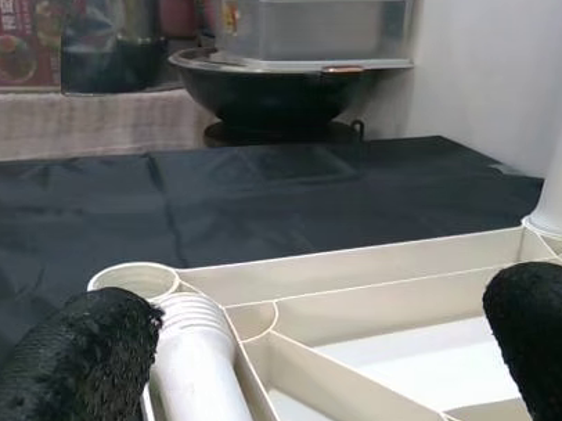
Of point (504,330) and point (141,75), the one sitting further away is point (141,75).
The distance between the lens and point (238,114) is 913 millimetres.
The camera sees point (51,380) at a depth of 67 millimetres.
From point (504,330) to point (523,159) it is 665 millimetres.
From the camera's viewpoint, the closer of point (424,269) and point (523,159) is point (424,269).
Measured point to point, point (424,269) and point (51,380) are 340 millimetres apart.
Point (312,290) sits 351 millimetres from the camera.
